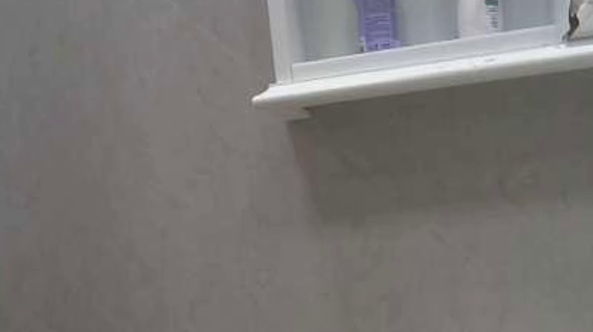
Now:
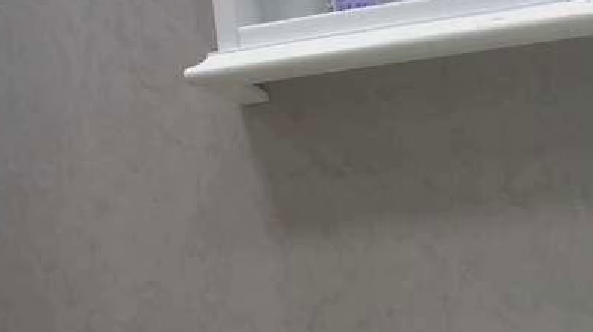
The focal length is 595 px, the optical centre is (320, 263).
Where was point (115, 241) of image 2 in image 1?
[182, 231]
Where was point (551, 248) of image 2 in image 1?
[536, 235]
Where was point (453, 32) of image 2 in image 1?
[457, 70]
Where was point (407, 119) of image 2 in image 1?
[420, 132]
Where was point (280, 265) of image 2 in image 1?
[318, 250]
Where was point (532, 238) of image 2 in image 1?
[520, 227]
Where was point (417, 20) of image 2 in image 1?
[430, 60]
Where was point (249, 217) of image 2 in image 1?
[293, 211]
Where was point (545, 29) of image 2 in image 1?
[526, 68]
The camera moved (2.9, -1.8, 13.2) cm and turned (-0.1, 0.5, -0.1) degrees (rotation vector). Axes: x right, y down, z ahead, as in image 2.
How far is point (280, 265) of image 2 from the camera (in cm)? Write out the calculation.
Same point in image 1: (318, 250)
Lens distortion: small
Without the rotation = (318, 250) rotated by (0.1, -0.5, 0.1) degrees = (313, 249)
Disparity in x = 313 - 280 = 33 px
Pixels from centre = 313 - 320 = -7 px
Depth = (focal length * move right - pixels from centre * move ahead) / disparity = (595 * 2.9 - (-7) * 13.2) / 33 = (1725.5 - (-92.4)) / 33 = 1817.9 / 33 = 55.1 cm
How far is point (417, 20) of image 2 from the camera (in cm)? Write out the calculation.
Same point in image 1: (430, 60)
Lens distortion: small
Without the rotation = (430, 60) rotated by (0.1, -0.5, 0.1) degrees = (425, 59)
Disparity in y = 59 - 20 = 39 px
Pixels from centre = 59 - 263 = -204 px
Depth = (focal length * move down - pixels from centre * move ahead) / disparity = (595 * (-1.8) - (-204) * 13.2) / 39 = (-1071 - (-2692.8)) / 39 = 1621.8 / 39 = 41.6 cm
